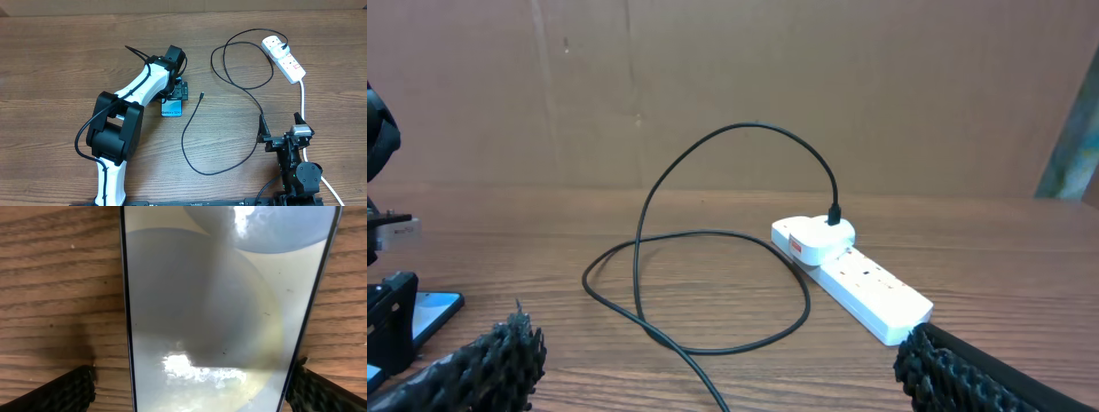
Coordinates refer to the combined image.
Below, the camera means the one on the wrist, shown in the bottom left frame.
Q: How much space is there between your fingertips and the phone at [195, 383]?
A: 0.8 centimeters.
